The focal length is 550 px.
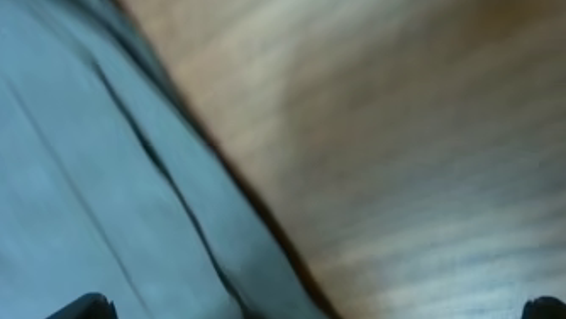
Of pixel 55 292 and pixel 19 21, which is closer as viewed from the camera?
pixel 19 21

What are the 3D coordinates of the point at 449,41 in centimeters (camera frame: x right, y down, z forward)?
(4.5, -3.2, 14.5)

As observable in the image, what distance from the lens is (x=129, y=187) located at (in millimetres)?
193

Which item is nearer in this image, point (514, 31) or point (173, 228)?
point (514, 31)

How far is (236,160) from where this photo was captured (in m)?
0.18

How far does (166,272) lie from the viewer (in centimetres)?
20.1

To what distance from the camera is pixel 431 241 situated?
16.8 cm

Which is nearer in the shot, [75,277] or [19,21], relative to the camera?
[19,21]

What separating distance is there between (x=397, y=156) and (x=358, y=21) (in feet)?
0.14

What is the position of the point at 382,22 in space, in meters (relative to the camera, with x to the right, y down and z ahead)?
(0.028, -0.038, 0.149)

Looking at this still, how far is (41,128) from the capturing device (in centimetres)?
19.3

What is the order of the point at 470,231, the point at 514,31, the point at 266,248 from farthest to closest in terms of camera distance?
the point at 266,248 > the point at 470,231 > the point at 514,31

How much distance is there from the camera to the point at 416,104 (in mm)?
154

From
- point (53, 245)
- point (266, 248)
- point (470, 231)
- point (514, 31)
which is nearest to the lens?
point (514, 31)

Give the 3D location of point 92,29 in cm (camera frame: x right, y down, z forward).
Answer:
(-5.9, -4.0, 17.2)

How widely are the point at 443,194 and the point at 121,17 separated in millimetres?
112

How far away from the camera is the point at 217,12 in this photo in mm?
161

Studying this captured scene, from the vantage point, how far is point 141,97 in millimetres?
177

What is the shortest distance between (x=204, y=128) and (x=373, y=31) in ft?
0.20

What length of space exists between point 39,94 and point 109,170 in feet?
0.11

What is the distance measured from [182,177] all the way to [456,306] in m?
0.10

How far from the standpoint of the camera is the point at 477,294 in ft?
0.56

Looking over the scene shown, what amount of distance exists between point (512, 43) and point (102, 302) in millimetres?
115
